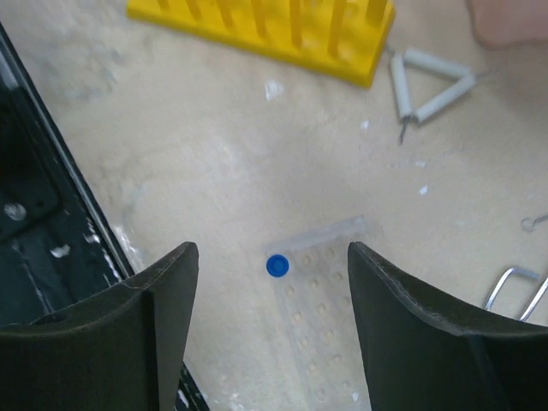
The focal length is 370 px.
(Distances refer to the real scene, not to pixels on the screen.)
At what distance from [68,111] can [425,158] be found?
31.5 centimetres

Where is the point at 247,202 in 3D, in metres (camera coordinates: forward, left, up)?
(0.305, 0.021, 0.002)

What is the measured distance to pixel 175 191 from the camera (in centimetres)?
31.3

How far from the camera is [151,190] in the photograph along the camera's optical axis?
1.033ft

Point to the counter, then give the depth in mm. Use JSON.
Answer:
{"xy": [189, 154], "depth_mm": 318}

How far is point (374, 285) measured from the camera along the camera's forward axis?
0.107 metres

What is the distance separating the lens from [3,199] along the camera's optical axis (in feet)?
1.026

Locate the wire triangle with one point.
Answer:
(443, 92)

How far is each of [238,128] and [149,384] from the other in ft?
0.833

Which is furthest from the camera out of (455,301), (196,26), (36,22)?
(36,22)

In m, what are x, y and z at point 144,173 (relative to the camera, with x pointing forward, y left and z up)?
(0.319, 0.111, 0.027)

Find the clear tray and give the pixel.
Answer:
(318, 291)

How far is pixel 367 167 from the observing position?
0.302m

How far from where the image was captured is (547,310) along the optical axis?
0.267 meters

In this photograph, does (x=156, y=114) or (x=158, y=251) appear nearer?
(x=158, y=251)

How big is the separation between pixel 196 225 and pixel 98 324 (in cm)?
23.7

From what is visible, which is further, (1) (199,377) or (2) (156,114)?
(2) (156,114)

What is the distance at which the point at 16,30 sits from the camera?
1.187 feet

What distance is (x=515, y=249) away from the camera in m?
0.278

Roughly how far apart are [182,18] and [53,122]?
15.1 centimetres
